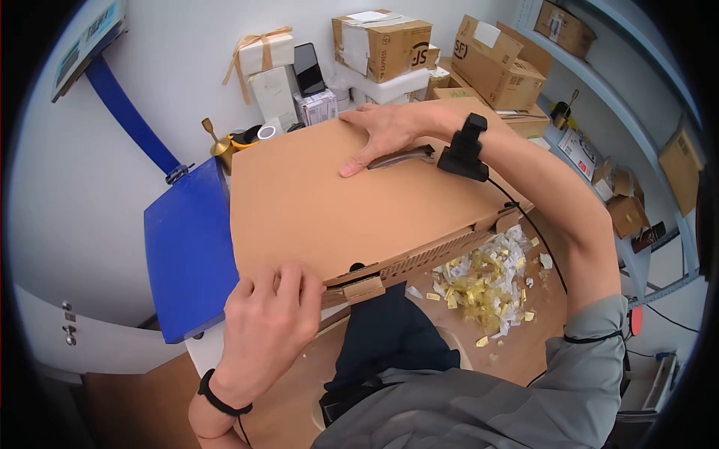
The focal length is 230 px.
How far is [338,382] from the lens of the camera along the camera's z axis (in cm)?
50.2

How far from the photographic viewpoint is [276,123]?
0.572 m

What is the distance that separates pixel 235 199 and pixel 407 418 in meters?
0.414

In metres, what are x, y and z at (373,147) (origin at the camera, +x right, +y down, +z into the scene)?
(0.015, -0.098, 0.287)

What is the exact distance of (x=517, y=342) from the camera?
0.972 m

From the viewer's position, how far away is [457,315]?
1098 millimetres

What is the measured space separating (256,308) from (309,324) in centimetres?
4.5

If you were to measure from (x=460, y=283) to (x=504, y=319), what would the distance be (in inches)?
13.67

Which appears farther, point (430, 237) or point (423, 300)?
point (423, 300)

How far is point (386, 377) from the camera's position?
1.495ft

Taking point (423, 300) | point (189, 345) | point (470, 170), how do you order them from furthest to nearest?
point (423, 300), point (189, 345), point (470, 170)

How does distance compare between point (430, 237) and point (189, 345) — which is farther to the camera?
point (189, 345)

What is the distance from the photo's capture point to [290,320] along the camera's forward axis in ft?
0.534

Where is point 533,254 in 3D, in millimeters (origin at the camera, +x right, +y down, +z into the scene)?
(1105, 199, 1176)

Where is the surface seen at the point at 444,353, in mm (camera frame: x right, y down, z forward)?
(232, 365, 542)

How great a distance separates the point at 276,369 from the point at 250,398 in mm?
61

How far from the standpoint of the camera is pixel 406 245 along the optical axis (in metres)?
0.266

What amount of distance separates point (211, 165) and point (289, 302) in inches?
20.44

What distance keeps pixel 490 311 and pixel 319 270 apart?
3.810ft

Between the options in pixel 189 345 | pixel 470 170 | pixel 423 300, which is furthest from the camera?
pixel 423 300

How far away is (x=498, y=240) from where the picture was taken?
44.57 inches

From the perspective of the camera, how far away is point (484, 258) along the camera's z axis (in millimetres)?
1086
